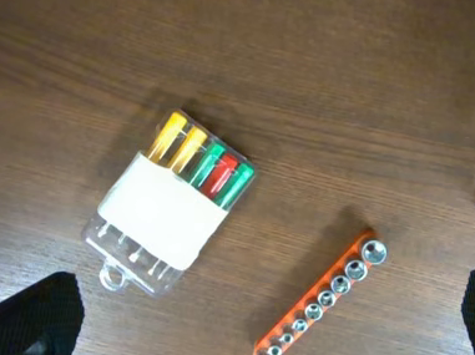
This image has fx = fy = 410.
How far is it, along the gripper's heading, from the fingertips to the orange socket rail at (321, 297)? 5.0 inches.
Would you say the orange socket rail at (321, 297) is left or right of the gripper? Right.
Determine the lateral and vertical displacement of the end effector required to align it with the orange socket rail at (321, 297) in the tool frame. Right: 1.2 inches, then down: 5.3 inches.
